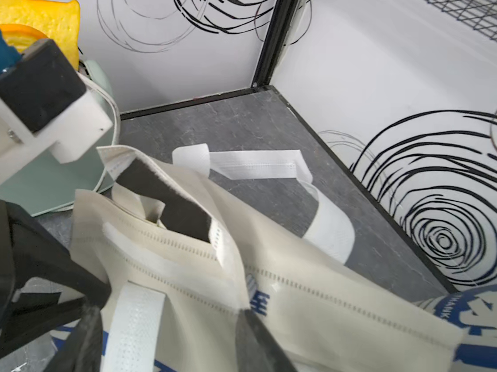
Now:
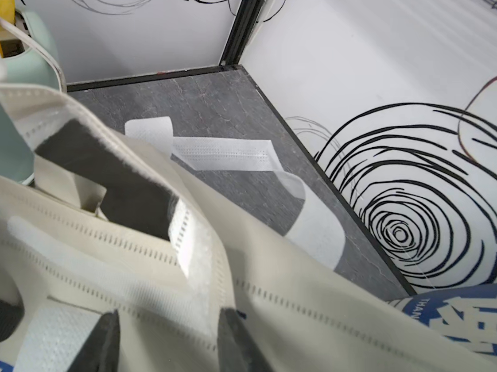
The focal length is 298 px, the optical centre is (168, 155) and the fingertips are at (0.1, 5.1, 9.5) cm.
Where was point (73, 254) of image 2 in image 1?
[143, 251]
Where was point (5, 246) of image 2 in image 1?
[100, 242]
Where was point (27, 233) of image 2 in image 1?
[113, 234]
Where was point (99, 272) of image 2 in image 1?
[161, 264]
